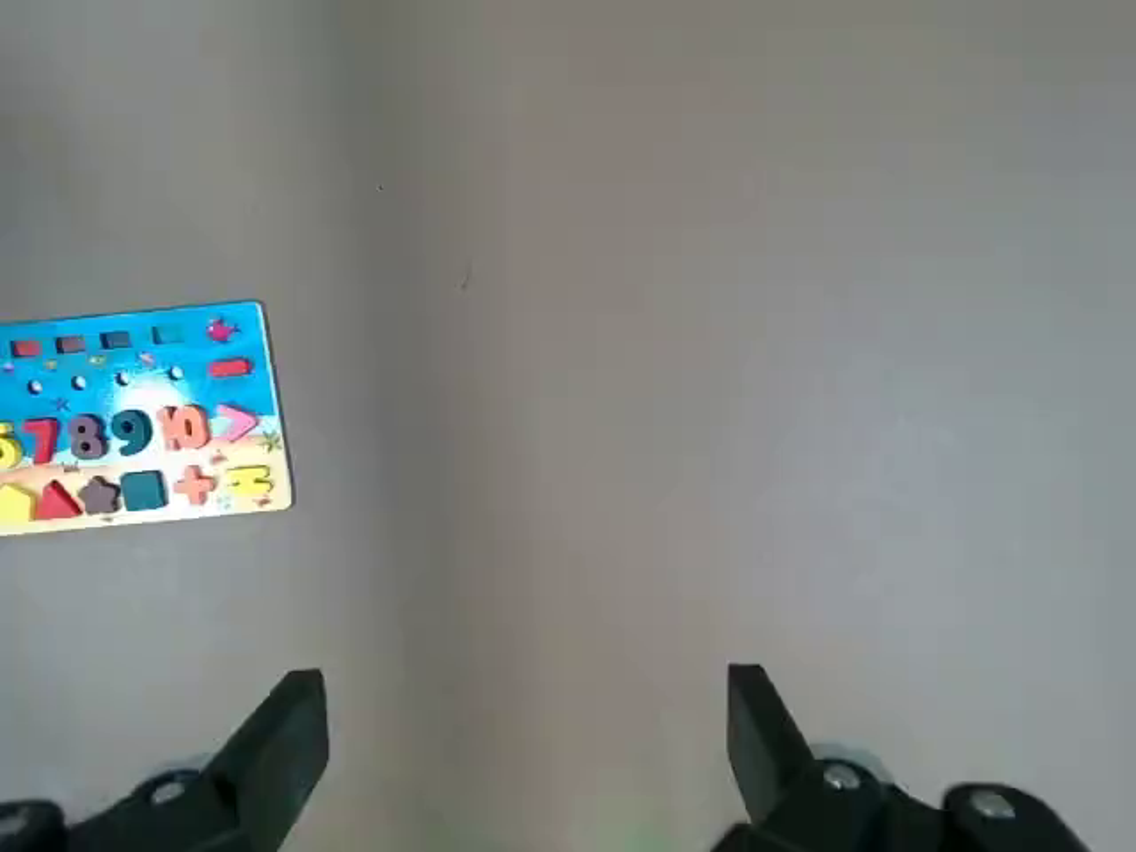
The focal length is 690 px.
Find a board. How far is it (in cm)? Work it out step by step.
Pixel: (139, 418)
Edge pixels: (127, 312), (147, 521)
Span in the image = sqrt((147 - 127)^2 + (521 - 312)^2) = 210 px
Actual span ≈ 18.1 cm
Depth = focal length * actual span / span in the image = 690 * 18.1 / 210 = 59.5 cm
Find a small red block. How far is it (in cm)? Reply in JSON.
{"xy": [57, 504], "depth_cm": 59.9}
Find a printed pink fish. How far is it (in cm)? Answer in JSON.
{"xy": [219, 329], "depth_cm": 57.4}
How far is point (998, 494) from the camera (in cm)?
59.0
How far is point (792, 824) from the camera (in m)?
0.087
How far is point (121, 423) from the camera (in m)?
0.587
